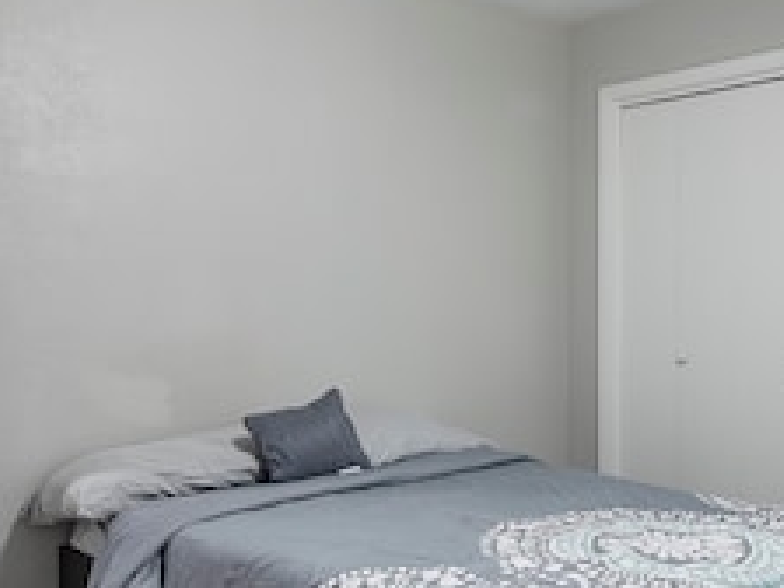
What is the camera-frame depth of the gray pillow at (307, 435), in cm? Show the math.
Edge pixels: (252, 454), (354, 422)
Actual span across the view: about 32.4 cm
Span in the image = sqrt((354 - 252)^2 + (454 - 422)^2) = 107 px
Focal length: about 1030 px
Depth = focal length * actual span / span in the image = 1030 * 32.4 / 107 = 311.9 cm
